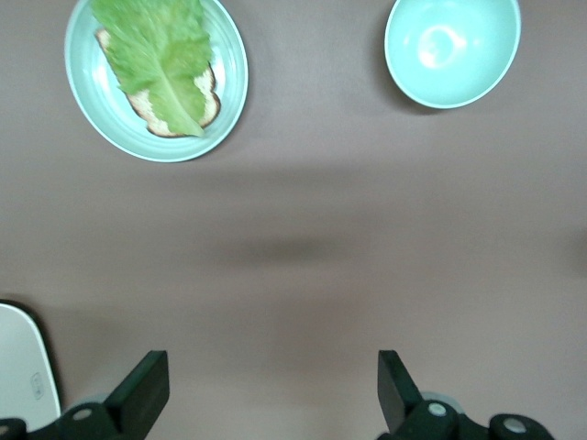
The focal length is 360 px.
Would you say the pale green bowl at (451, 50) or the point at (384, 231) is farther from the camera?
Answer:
point at (384, 231)
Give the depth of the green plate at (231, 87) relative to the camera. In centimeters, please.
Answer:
41.4
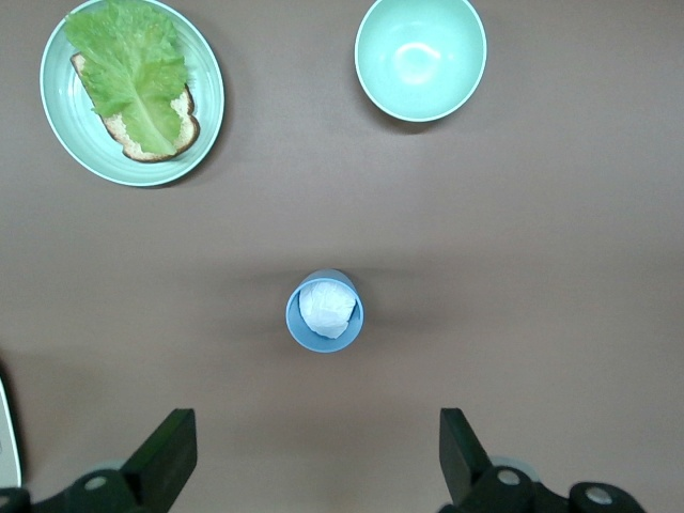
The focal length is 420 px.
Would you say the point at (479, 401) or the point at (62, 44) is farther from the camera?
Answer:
point at (479, 401)
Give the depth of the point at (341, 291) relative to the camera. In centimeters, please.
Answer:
46.7
